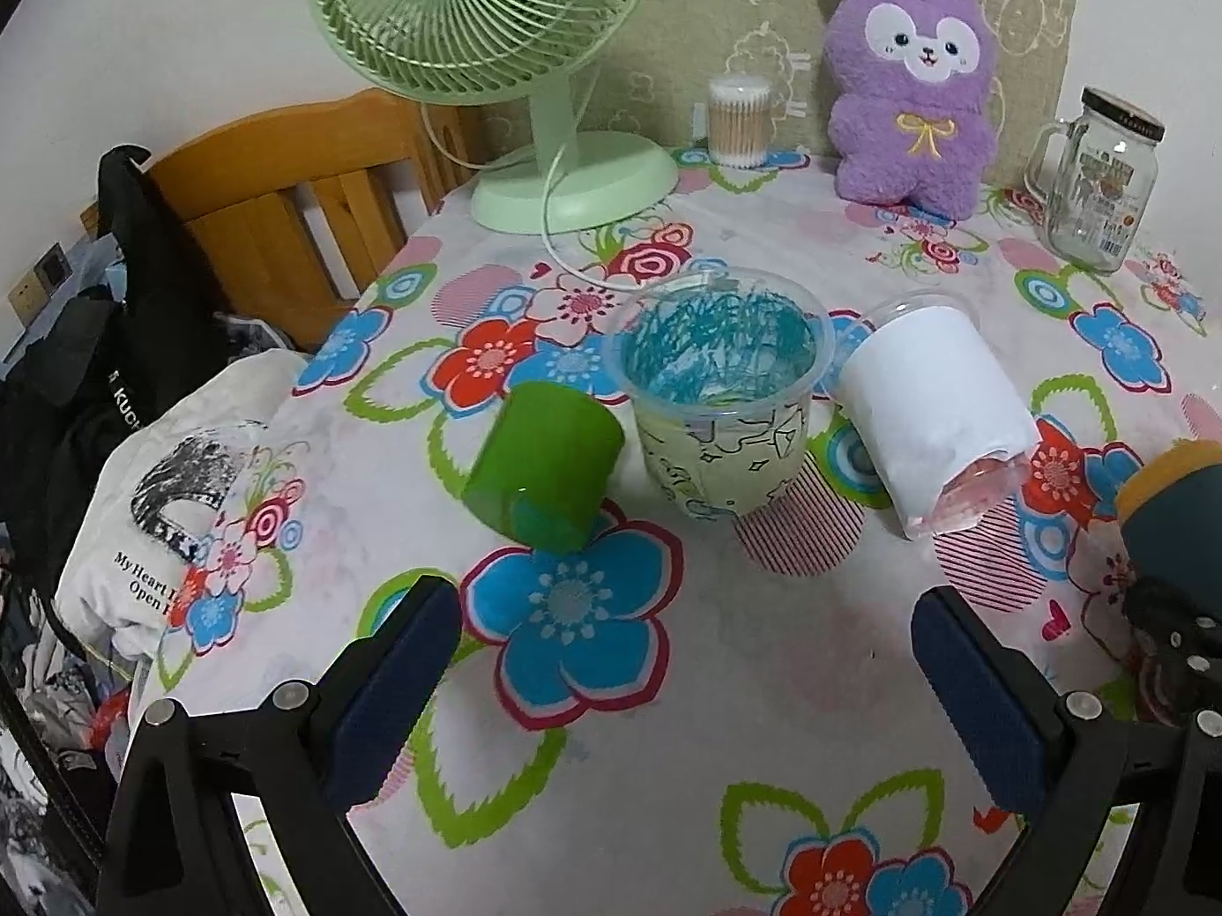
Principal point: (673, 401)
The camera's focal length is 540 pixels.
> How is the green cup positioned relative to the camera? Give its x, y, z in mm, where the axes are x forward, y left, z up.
(178, 49, -18)
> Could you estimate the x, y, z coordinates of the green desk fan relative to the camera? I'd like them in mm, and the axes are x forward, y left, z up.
(219, 101, 230)
